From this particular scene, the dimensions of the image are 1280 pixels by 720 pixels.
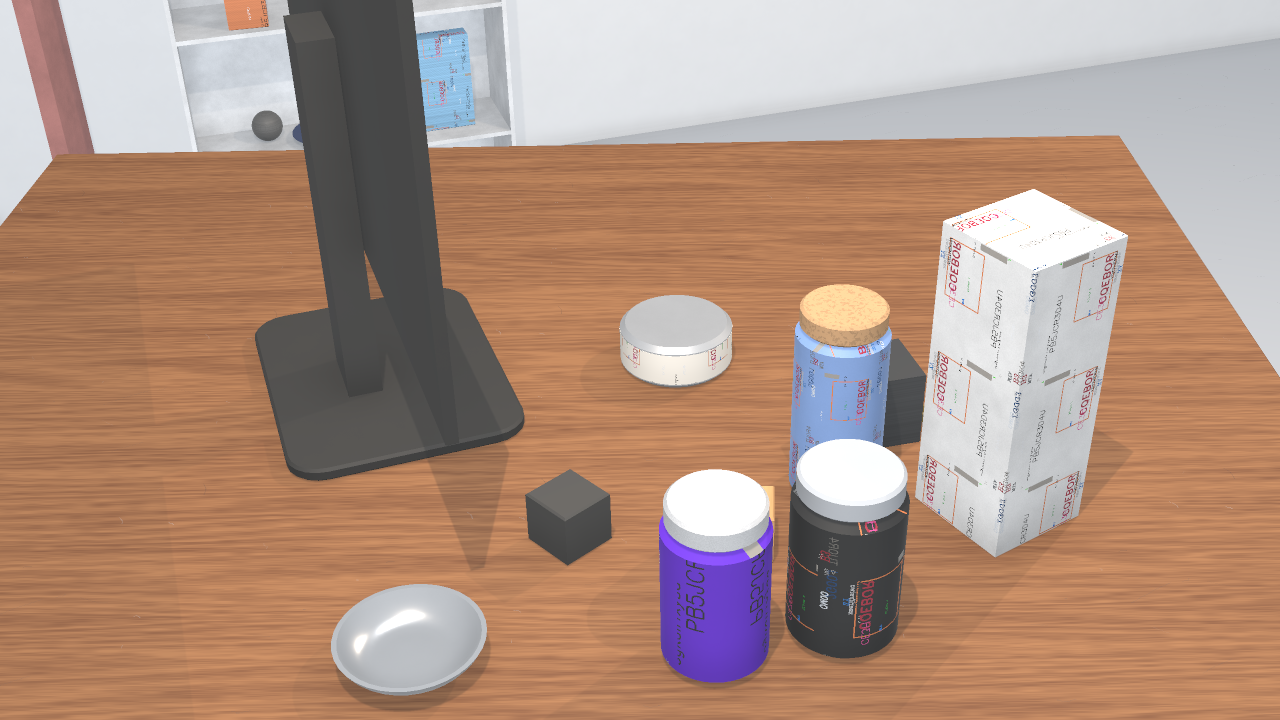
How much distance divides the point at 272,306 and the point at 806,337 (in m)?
0.501

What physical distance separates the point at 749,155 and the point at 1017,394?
628 mm

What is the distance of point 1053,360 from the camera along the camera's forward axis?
863 mm

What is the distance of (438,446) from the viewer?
102.4cm

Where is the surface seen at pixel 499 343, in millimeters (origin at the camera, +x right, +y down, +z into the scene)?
(-110, -13, 1153)

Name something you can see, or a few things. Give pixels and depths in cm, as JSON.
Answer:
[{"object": "can", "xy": [676, 341], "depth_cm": 108.4}, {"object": "jar", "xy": [846, 548], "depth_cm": 80.2}]

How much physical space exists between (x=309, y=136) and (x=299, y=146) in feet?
6.048

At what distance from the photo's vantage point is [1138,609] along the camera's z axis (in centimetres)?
88.4

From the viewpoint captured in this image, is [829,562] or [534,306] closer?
[829,562]

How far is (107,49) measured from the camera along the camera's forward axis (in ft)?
9.610

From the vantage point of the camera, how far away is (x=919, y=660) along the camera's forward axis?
0.851 m

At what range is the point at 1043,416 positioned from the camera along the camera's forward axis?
88.4 centimetres

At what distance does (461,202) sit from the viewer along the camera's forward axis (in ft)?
4.471

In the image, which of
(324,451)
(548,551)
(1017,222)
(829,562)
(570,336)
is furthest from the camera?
(570,336)

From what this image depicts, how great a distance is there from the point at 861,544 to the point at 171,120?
8.404 feet

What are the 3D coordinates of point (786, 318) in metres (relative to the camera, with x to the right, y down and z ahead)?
(0.117, -0.033, 1.176)

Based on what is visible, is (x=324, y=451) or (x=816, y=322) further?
(x=324, y=451)

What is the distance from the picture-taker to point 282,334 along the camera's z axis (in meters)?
1.152
